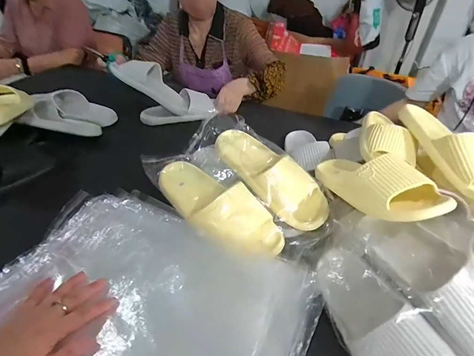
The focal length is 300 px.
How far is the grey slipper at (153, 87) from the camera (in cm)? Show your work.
Opposite edges: (111, 62), (188, 110)
True size parallel to the image plane: about 27.3 cm
Size in pixels = sqrt((188 - 111)^2 + (110 - 62)^2) = 91 px
Depth = focal length * true size / size in pixels = 300 * 27.3 / 91 = 90.0 cm
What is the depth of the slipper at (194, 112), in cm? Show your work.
Opposite edges: (139, 115), (214, 106)
True size parallel to the image plane: about 23.4 cm
Size in pixels = sqrt((214 - 139)^2 + (115 - 106)^2) = 76 px
Depth = focal length * true size / size in pixels = 300 * 23.4 / 76 = 92.4 cm
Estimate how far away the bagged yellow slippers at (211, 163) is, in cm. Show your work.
Opposite edges: (140, 157), (319, 259)
True size parallel to the image plane: about 38.8 cm
Size in pixels = sqrt((319 - 140)^2 + (259 - 157)^2) = 206 px
Depth = focal length * true size / size in pixels = 300 * 38.8 / 206 = 56.5 cm
